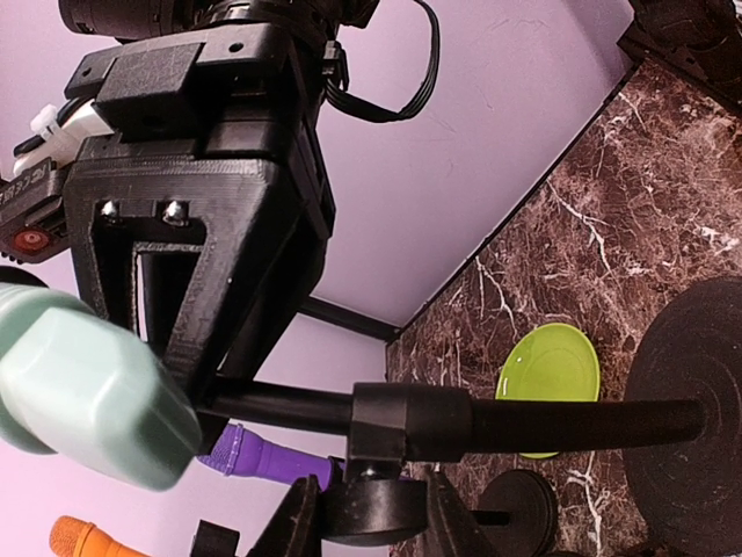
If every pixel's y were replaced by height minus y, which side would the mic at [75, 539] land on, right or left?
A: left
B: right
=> A
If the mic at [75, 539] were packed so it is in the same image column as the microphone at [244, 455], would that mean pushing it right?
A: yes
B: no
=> A
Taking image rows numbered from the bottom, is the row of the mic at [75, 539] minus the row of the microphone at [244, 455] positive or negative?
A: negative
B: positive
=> A
